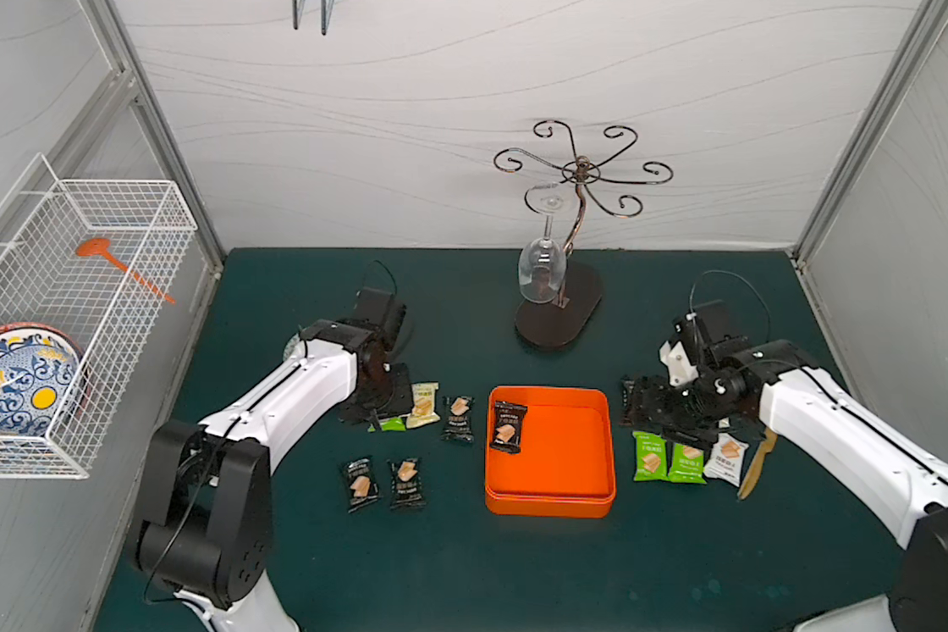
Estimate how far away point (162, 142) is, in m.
1.035
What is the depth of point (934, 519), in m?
0.441
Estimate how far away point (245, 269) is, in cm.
123.6
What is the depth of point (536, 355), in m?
1.098
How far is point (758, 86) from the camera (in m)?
1.003
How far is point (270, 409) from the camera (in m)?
0.536
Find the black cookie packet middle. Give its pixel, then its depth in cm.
(406, 496), 90.3 cm
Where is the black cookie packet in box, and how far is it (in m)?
(363, 490), 0.904 m
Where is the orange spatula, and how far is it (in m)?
(96, 246), 0.793 m
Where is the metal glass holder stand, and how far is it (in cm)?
(580, 295), 114.4 cm
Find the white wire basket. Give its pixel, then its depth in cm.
(20, 364), 63.4 cm
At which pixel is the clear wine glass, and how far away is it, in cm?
(542, 260), 89.9 cm
